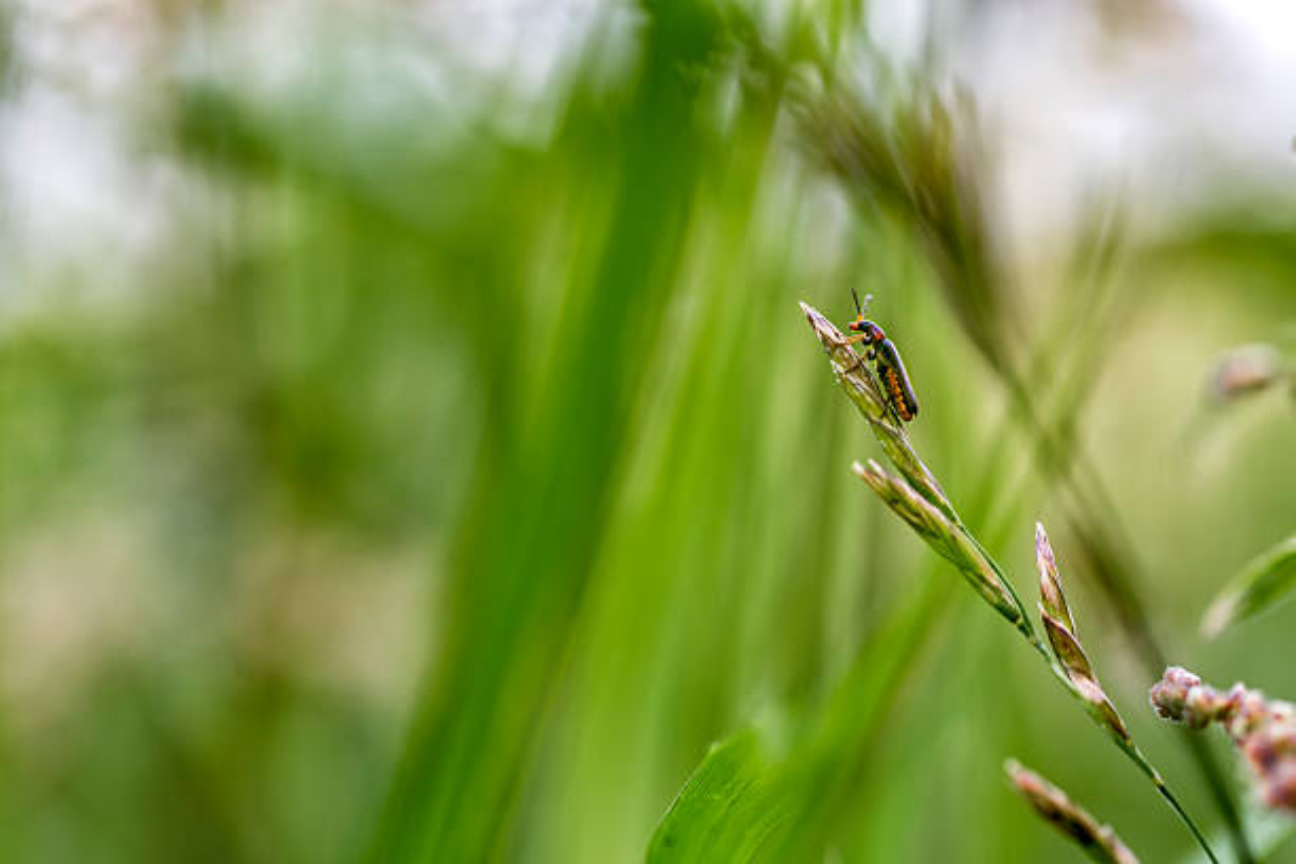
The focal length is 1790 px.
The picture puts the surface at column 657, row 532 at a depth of 23.3 centimetres.
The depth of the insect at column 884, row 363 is 18.0 centimetres.
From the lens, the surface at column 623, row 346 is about 19.3 centimetres away.
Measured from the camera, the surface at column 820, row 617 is 23.5 centimetres away.
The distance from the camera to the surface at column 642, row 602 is 23.6 centimetres.
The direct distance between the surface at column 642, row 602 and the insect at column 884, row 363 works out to 6.7 centimetres.
